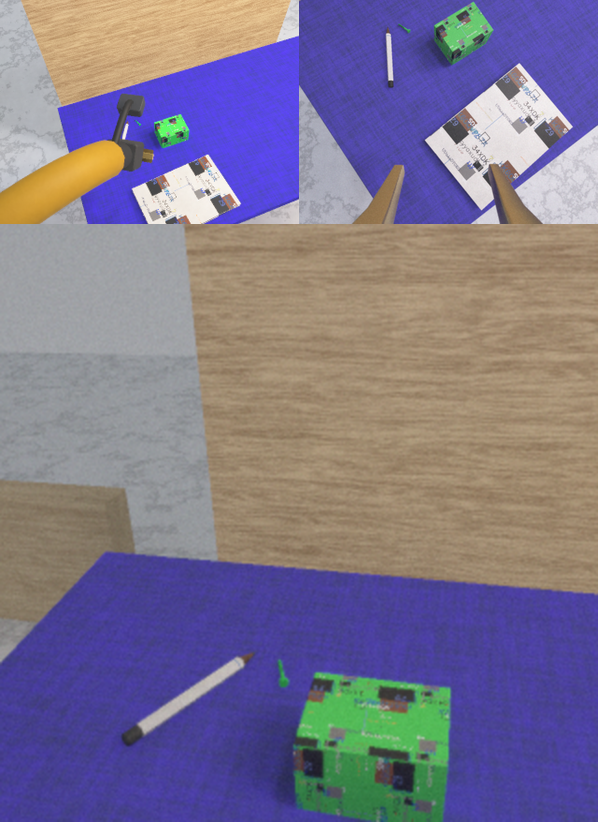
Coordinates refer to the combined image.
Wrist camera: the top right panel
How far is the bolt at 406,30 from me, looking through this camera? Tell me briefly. Roughly 36.1 centimetres from the viewpoint.
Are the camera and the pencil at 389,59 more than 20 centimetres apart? yep
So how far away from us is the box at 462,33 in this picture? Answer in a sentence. The box at 462,33 sits about 31.6 centimetres away.
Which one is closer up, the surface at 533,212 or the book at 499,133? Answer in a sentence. That's the book at 499,133.
